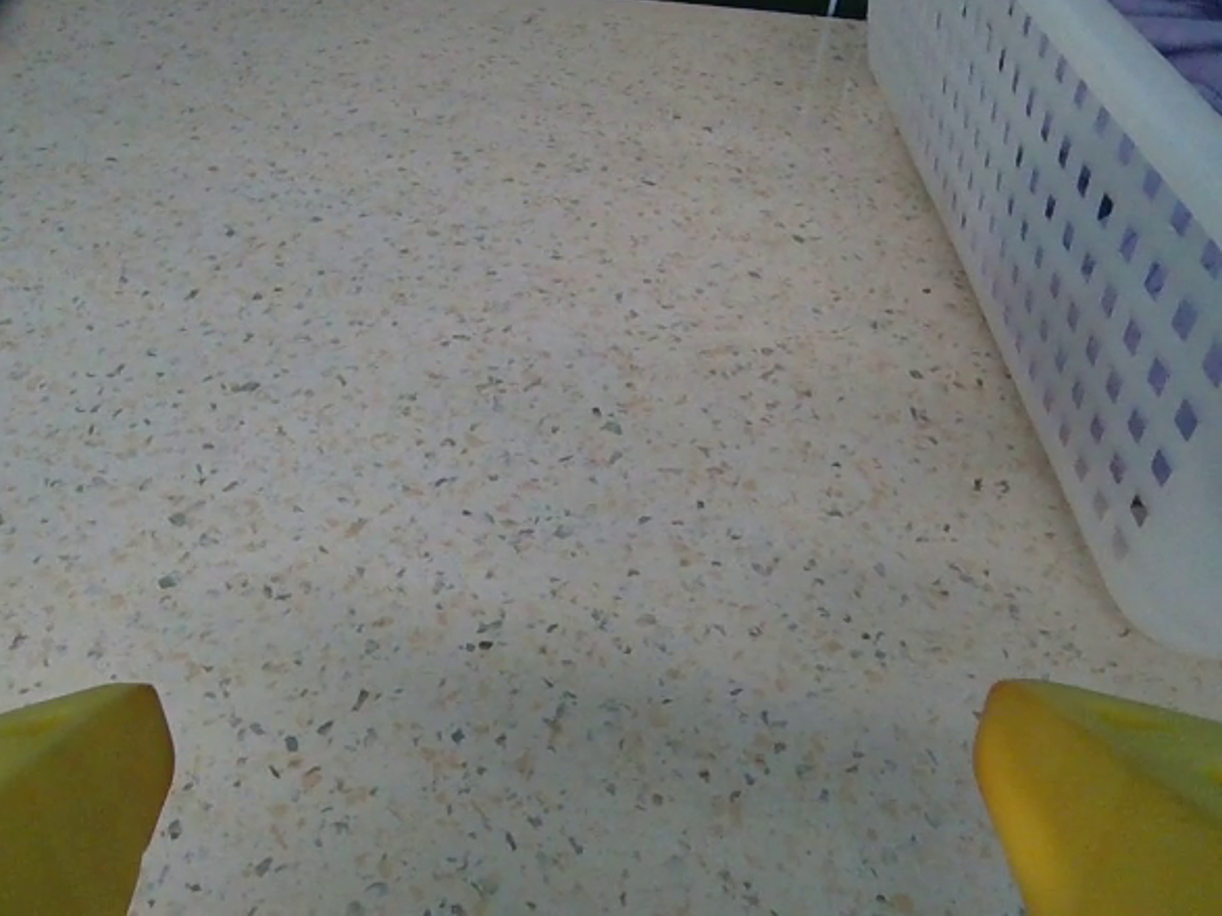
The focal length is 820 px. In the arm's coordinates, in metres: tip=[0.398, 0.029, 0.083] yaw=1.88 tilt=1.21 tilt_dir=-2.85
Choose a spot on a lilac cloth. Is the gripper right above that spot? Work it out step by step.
Lilac cloth: pixel (1173, 9)
Spot straight below the gripper: (555, 888)
Offset right in the picture ≈ 0.230 m
Offset up in the picture ≈ 0.282 m
Picture right, in the arm's axes = (cos(yaw), sin(yaw)) = (cos(1.88), sin(1.88)) = (-0.304, 0.953)
Picture up, in the arm's axes = (-sin(yaw), cos(yaw)) = (-0.953, -0.304)
Move = offset right · picture right + offset up · picture up = 0.230 · (-0.304, 0.953) + 0.282 · (-0.953, -0.304) = (-0.339, 0.133) m
Goal = tip + move = (0.398, 0.029) + (-0.339, 0.133) = (0.059, 0.162) m
Distance to move = √((-0.339)² + 0.133²) = 0.364 m
Lined up (within 0.02 m)? 0.364 ≥ 0.02, so no
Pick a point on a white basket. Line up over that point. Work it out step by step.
White basket: pixel (1066, 150)
Spot straight below the gripper: (555, 888)
Offset right in the picture ≈ 0.111 m
Offset up in the picture ≈ 0.126 m
Picture right, in the arm's axes = (cos(yaw), sin(yaw)) = (cos(1.88), sin(1.88)) = (-0.304, 0.953)
Picture up, in the arm's axes = (-sin(yaw), cos(yaw)) = (-0.953, -0.304)
Move = offset right · picture right + offset up · picture up = 0.111 · (-0.304, 0.953) + 0.126 · (-0.953, -0.304) = (-0.154, 0.067) m
Goal = tip + move = (0.398, 0.029) + (-0.154, 0.067) = (0.244, 0.096) m
Distance to move = √((-0.154)² + 0.067²) = 0.168 m
Lined up already (within 0.02 m)? 0.168 ≥ 0.02, so no
